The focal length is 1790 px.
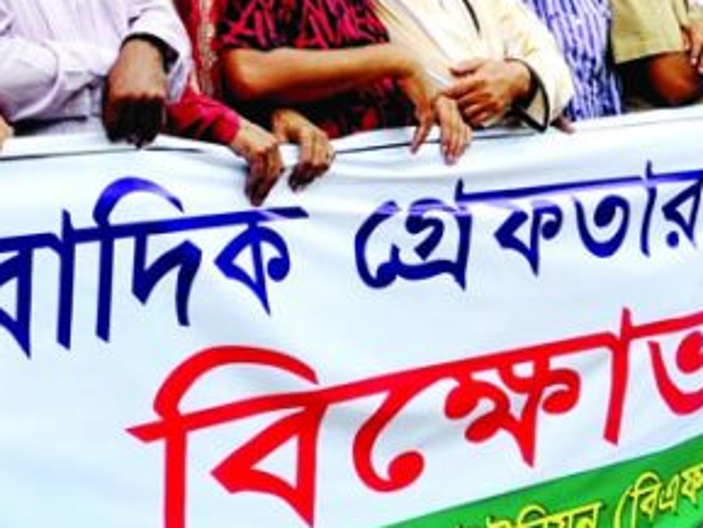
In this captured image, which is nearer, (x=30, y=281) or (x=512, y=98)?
(x=30, y=281)

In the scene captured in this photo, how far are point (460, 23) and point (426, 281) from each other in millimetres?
658

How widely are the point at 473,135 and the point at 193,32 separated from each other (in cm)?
66

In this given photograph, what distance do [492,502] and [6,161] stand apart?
1501 mm

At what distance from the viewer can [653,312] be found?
4.30 m

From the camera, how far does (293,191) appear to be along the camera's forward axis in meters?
3.33

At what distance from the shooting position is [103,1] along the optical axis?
3.39 m

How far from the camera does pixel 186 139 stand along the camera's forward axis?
322 centimetres

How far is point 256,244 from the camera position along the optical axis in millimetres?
3245

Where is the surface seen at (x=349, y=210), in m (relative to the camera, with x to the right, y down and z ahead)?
(-0.01, -0.10, 3.45)

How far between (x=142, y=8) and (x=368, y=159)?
53 centimetres

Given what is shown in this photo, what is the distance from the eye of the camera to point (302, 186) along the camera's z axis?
3.33 meters

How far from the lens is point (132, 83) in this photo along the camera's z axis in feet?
10.1

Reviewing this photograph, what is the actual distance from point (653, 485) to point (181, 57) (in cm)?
172

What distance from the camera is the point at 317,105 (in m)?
3.70

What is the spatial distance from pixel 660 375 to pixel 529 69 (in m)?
0.89

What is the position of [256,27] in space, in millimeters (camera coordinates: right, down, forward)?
(-188, -468, 3530)

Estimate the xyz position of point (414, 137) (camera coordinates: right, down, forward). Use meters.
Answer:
(0.12, -0.25, 3.61)

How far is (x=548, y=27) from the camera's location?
14.5 feet
